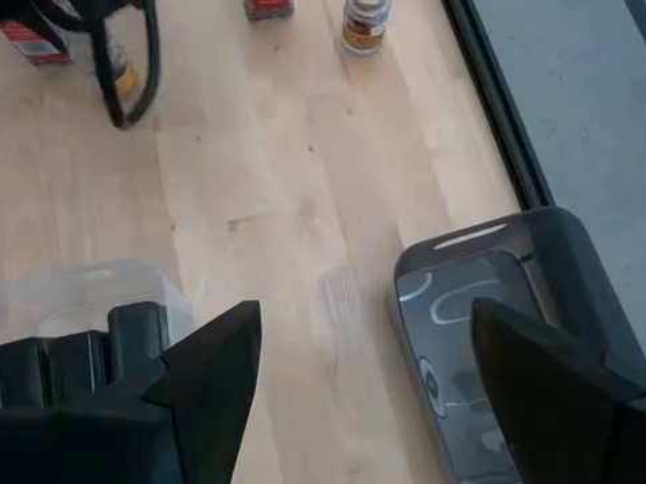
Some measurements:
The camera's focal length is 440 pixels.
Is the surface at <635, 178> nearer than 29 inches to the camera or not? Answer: No
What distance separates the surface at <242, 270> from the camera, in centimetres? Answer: About 36 centimetres from the camera.
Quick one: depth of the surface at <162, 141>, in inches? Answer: It's roughly 15 inches from the lens.
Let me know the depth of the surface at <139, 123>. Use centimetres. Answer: Close to 39 centimetres.
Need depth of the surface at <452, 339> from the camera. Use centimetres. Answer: 35 centimetres, roughly.
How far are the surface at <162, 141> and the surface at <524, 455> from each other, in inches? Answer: They're about 15 inches apart.
